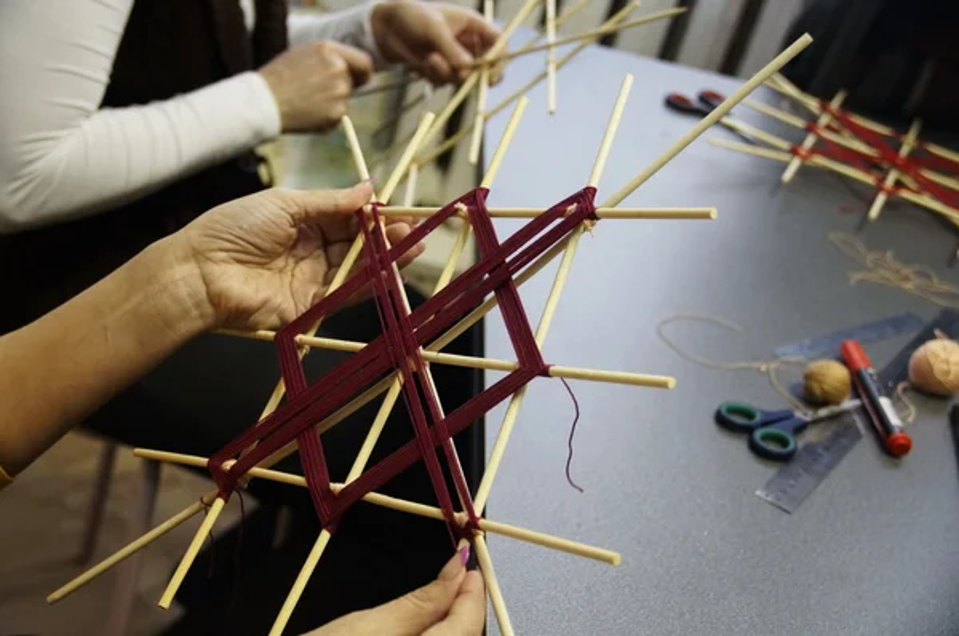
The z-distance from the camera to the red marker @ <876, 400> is 803 mm.
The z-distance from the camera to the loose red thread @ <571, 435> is 674 mm.
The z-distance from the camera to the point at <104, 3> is 747 mm.
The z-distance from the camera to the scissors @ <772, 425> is 774 mm.
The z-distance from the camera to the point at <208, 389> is 854 mm.
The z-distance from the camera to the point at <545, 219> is 589 mm.
